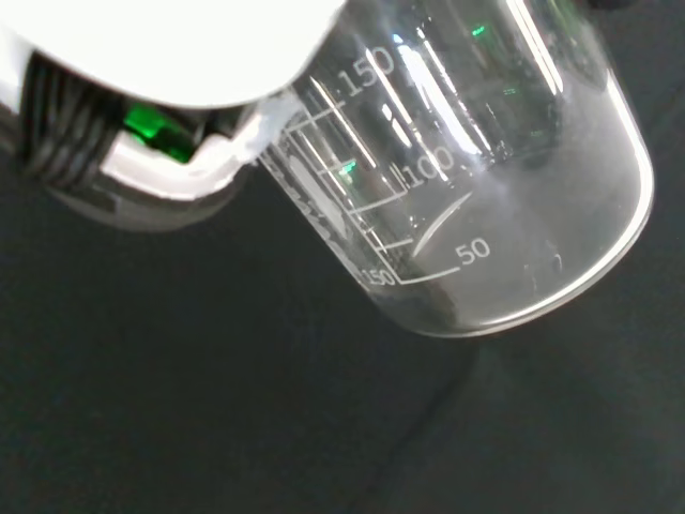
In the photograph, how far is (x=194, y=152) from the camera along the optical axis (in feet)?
0.424

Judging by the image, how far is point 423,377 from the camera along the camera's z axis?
1.048 ft

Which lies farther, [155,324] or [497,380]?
[497,380]

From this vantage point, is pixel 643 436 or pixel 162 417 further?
pixel 643 436

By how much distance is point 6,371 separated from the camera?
0.224 m

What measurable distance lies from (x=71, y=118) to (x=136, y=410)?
0.157 meters

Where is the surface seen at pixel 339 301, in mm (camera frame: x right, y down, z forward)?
(-3, 19, 289)

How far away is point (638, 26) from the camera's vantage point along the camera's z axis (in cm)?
36.9

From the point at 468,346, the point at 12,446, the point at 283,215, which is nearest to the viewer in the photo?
the point at 12,446

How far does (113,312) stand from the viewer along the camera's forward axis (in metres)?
0.240

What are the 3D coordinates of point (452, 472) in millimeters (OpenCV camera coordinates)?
(54, 110, 336)

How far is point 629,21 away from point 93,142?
335mm

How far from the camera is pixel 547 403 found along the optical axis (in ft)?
1.207

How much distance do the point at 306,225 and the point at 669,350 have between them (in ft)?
0.905

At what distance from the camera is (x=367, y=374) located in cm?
30.2

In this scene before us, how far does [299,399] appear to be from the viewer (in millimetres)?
285

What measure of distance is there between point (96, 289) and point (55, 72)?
134 mm

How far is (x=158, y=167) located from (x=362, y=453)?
213 mm

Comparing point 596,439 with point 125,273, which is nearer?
point 125,273

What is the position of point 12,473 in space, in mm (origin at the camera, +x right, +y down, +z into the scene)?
(-115, 75, 228)

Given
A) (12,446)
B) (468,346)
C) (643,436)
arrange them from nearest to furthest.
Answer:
1. (12,446)
2. (468,346)
3. (643,436)

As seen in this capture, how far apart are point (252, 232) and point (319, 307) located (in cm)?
4.6

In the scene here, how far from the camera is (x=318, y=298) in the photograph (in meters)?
0.283
